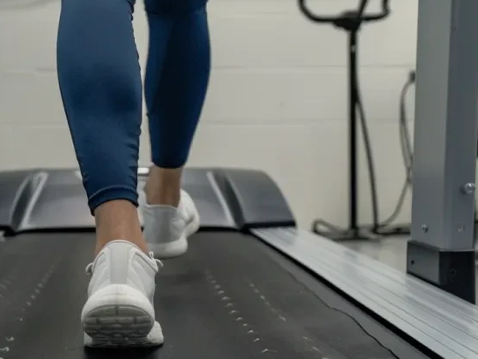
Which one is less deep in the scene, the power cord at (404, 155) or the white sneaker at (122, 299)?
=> It looks like the white sneaker is nearer.
